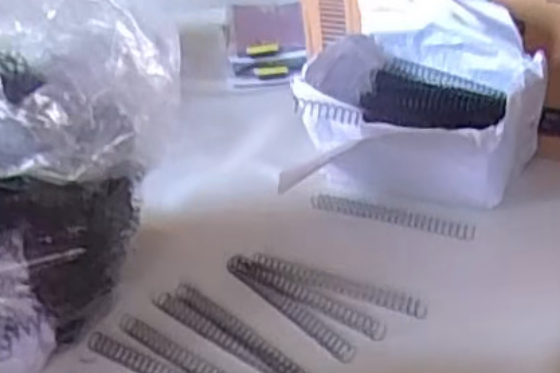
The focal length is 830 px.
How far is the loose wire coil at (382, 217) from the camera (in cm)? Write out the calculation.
Edges: (313, 199), (475, 233)
True span ≈ 13.9 cm
Apparent span = √((475 - 313)² + (233 - 199)²) = 166 px
Distance = focal length × true span / apparent span = 830 × 13.9 / 166 = 69.5 cm
